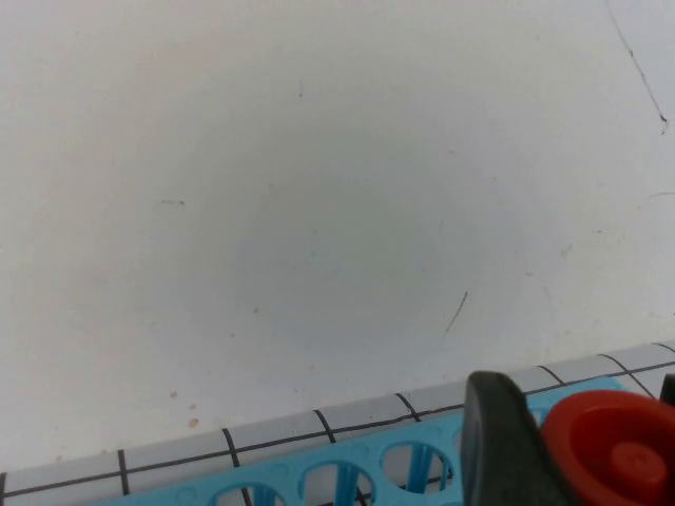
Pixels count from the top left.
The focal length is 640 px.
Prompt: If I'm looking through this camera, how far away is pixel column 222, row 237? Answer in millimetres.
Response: approx. 305 mm

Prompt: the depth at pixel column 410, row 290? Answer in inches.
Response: approx. 14.3 in

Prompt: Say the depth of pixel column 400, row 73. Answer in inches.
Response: approx. 11.5 in

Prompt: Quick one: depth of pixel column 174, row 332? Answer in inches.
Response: approx. 12.7 in

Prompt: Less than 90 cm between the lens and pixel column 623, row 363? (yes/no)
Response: yes

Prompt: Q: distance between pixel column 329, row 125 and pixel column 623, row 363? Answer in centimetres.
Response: approx. 26.5 cm

